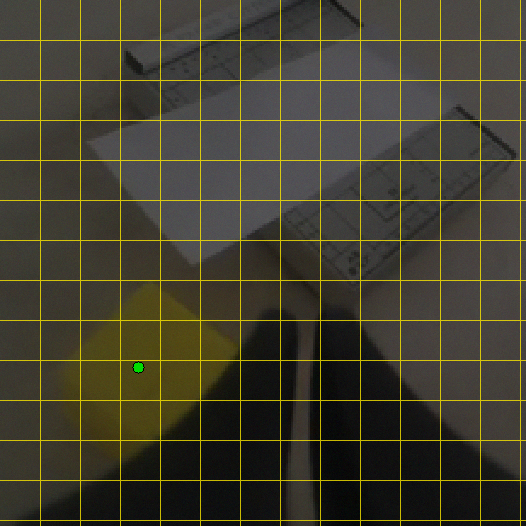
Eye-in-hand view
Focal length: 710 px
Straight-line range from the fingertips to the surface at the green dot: 24.2 centimetres.
